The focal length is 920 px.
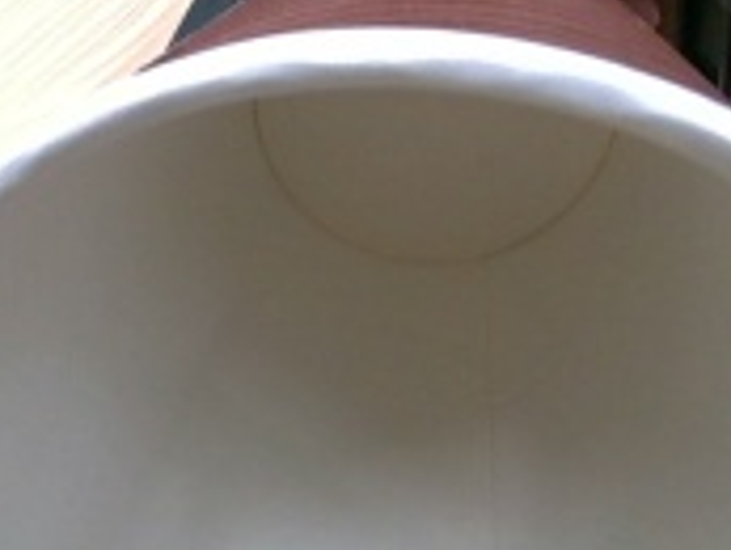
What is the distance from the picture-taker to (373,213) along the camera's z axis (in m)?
0.147

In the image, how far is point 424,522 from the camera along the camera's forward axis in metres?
0.110

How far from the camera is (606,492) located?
0.328 ft

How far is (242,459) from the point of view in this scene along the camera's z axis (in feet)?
0.354

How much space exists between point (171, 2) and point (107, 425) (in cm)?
39.6

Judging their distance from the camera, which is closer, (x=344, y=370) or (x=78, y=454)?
(x=78, y=454)

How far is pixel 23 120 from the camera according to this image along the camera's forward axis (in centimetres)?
34.4

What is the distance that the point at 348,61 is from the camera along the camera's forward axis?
0.049 meters

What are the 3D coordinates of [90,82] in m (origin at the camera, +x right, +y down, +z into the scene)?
(-0.114, -0.080, 0.374)

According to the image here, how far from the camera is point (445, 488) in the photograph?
0.115m

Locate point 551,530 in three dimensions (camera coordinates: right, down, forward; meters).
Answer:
(0.020, 0.028, 0.101)

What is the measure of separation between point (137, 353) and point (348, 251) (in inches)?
2.24

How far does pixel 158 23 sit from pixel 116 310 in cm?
36.3

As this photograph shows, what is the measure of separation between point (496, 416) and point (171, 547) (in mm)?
49

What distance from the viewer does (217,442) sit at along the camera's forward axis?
0.107m

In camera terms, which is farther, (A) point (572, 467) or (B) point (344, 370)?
(B) point (344, 370)

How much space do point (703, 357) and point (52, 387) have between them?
0.064m

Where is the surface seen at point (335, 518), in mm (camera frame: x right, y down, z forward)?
(-4, 29, 108)

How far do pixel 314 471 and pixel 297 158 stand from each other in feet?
0.164

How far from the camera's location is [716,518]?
89 millimetres
